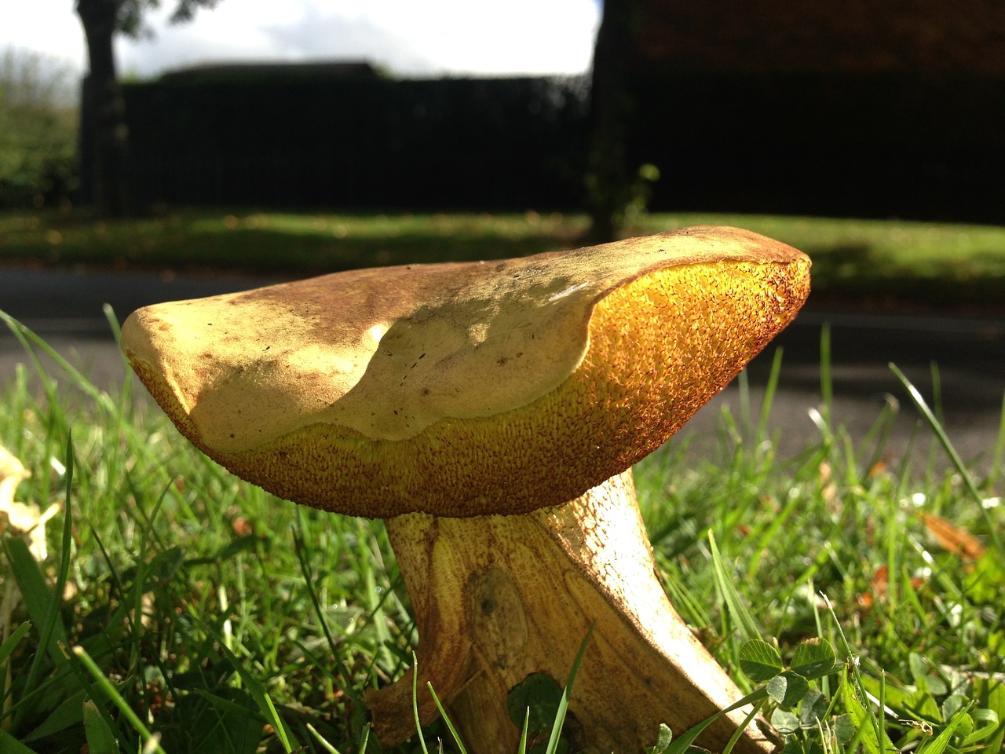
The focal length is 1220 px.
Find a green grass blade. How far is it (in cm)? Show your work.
Location: (42, 592)
Edge pixels: (16, 727), (71, 433)
Size in pixels = sqrt((71 - 16)**2 + (727 - 433)**2) = 299 px
True size ~ 6.0 cm
Depth = focal length * true size / size in pixels = 1220 * 6.0 / 299 = 24.5 cm
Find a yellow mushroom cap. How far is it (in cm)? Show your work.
Location: (469, 368)
Edge pixels: (167, 408), (795, 312)
Size in pixels = sqrt((795 - 167)**2 + (408 - 312)**2) = 635 px
True size ~ 10.1 cm
Depth = focal length * true size / size in pixels = 1220 * 10.1 / 635 = 19.4 cm
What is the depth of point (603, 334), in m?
0.18
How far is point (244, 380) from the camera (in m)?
0.20
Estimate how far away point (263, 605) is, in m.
0.29
